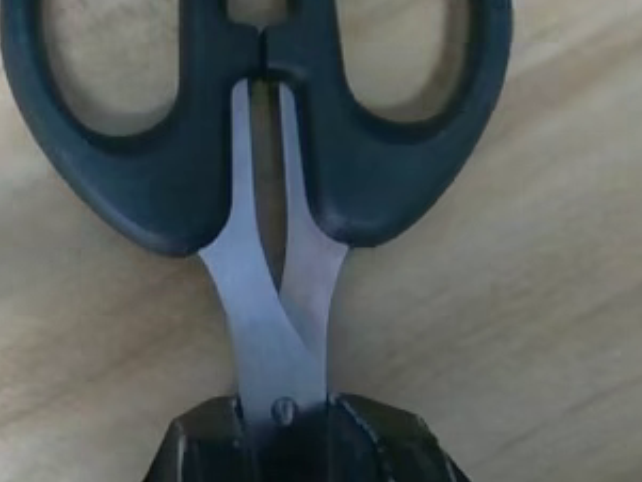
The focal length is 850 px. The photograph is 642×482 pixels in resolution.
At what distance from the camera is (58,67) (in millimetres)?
109

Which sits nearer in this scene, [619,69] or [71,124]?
[71,124]

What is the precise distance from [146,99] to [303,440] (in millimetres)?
49

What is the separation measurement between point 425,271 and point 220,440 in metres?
0.04

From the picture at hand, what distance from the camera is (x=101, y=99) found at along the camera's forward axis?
0.11 metres

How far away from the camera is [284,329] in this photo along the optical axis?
0.319ft

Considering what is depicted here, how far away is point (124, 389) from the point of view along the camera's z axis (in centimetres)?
10.7

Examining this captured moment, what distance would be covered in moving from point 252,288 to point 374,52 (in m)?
0.04

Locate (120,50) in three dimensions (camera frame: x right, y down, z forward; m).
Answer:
(-0.026, -0.025, 0.111)

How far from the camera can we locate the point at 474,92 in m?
0.11

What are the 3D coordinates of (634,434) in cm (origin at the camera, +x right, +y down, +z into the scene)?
(4.2, 2.6, 11.6)

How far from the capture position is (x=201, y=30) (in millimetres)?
106

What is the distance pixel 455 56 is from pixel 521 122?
13 mm

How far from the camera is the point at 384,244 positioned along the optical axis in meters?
0.12

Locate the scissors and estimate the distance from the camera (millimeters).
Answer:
[263,52], 107 millimeters

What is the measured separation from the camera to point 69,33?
0.11m
